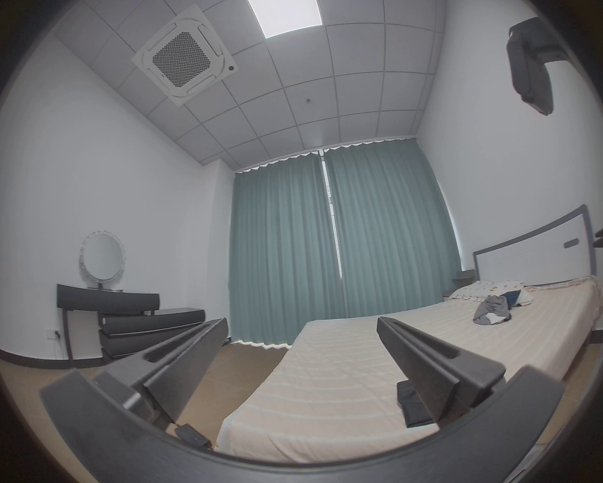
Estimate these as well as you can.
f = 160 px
What is the true 3D distance from pixel (x=207, y=121) to pixel (x=268, y=336) in m? Answer in JSON. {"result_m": 3.04}
Estimate the camera's range to pixel (x=404, y=163). (in m) Answer in JSON. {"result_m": 2.10}
does the camera sit more than 3 m from pixel (x=207, y=121)
Answer in JSON. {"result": false}
Is it pixel (x=264, y=137) or pixel (x=237, y=348) that's farther from the camera? Answer in JSON. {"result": "pixel (x=264, y=137)"}
From the camera, how far is pixel (x=275, y=211) in m? Answer in JSON. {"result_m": 2.43}
Say the depth of pixel (x=286, y=313). (in m) Answer in JSON. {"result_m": 2.03}
